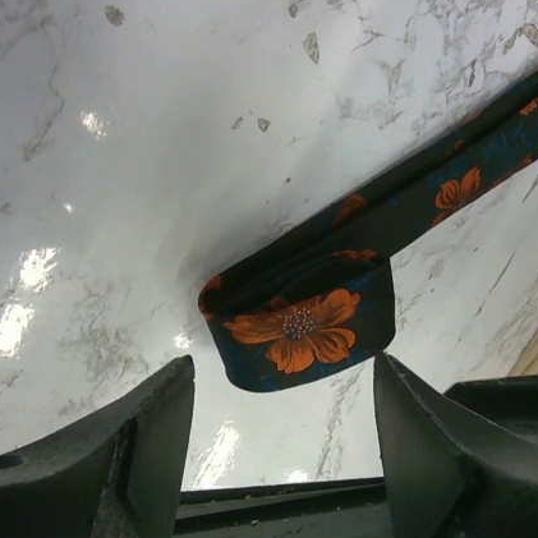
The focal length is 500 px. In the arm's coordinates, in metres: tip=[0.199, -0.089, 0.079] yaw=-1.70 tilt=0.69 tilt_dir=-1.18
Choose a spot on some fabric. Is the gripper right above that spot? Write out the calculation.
Fabric: at (302, 309)
Spot straight below the gripper: (178, 270)
Error right in the picture ≈ 0.032 m
Error up in the picture ≈ -0.010 m
Picture right, in the arm's axes = (cos(yaw), sin(yaw)) = (cos(-1.70), sin(-1.70)) = (-0.129, -0.992)
Picture up, in the arm's axes = (-sin(yaw), cos(yaw)) = (0.992, -0.129)
Move = error right × picture right + error up × picture up = 0.032 × (-0.129, -0.992) + (-0.010) × (0.992, -0.129) = (-0.014, -0.030) m
Goal = tip + move = (0.199, -0.089) + (-0.014, -0.030) = (0.185, -0.119) m
Distance to move = √((-0.014)² + (-0.030)²) = 0.033 m
Lined up (within 0.02 m)? 0.033 ≥ 0.02, so no
